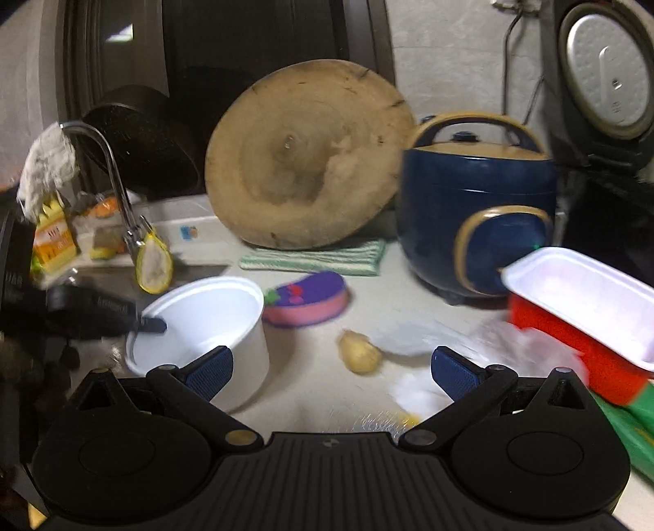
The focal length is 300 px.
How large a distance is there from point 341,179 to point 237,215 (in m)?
0.209

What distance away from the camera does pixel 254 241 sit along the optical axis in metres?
0.539

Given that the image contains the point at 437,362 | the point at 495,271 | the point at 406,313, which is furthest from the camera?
the point at 406,313

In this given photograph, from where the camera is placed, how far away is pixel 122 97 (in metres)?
0.383

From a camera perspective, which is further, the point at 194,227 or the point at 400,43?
the point at 194,227

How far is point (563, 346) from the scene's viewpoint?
15.2 cm

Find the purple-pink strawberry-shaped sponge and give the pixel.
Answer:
[307,300]

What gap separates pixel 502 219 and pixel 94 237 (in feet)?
3.330

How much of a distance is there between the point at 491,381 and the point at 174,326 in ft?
0.990

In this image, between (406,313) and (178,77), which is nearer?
(406,313)

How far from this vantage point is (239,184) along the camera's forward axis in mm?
520

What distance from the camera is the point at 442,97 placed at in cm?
41.7

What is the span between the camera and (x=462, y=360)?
107 mm

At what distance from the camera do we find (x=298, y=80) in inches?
17.03

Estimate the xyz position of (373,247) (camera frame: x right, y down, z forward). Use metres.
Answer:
(0.068, -0.046, 0.494)

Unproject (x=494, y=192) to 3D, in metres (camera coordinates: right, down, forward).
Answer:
(0.156, -0.080, 0.256)

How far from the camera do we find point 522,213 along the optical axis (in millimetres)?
252

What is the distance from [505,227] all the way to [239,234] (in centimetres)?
44.3
